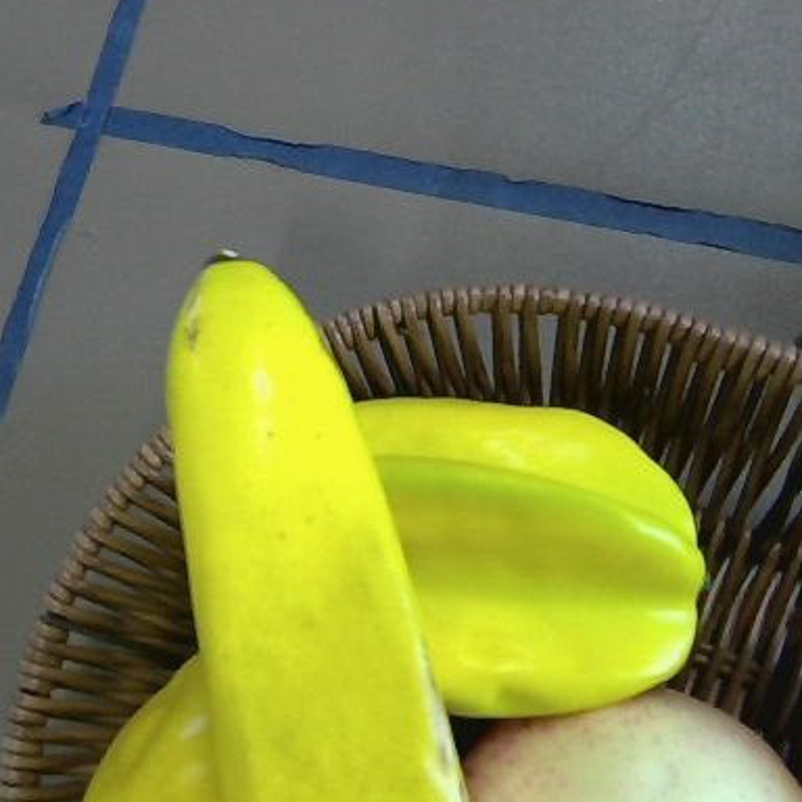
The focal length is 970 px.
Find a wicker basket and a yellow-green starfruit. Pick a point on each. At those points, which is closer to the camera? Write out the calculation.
Wicker basket: pixel (554, 341), depth ≈ 23.1 cm
Yellow-green starfruit: pixel (533, 539), depth ≈ 19.0 cm
Depths: 19.0 < 23.1
Closer: yellow-green starfruit
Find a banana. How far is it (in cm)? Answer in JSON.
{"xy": [301, 581], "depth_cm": 15.3}
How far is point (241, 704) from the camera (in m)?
0.152
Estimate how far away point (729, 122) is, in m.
0.267
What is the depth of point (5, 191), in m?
0.311
